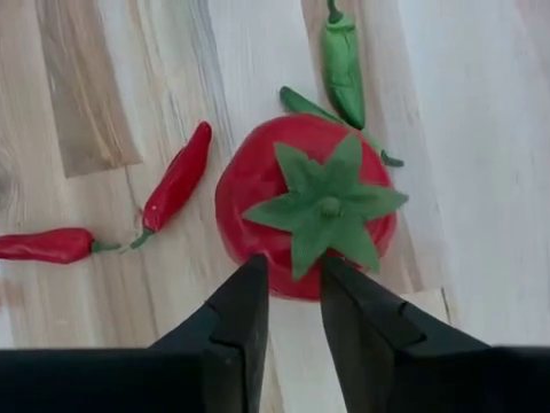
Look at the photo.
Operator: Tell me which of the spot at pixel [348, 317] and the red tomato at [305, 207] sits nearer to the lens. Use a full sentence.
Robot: Of the two, the spot at pixel [348, 317] and the red tomato at [305, 207], the one nearest the camera is the spot at pixel [348, 317].
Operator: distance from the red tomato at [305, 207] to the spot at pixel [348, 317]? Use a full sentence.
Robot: The 3D distance between the red tomato at [305, 207] and the spot at pixel [348, 317] comes to 4.2 cm.
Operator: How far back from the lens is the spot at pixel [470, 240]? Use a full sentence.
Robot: The distance between the lens and the spot at pixel [470, 240] is 17.1 cm.
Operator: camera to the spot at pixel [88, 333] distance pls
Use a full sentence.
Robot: In this image, the depth of the spot at pixel [88, 333] is roughly 18.0 cm.
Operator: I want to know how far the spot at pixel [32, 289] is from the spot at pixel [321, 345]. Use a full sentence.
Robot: A string stretched from the spot at pixel [32, 289] to the spot at pixel [321, 345] would measure 14.7 cm.
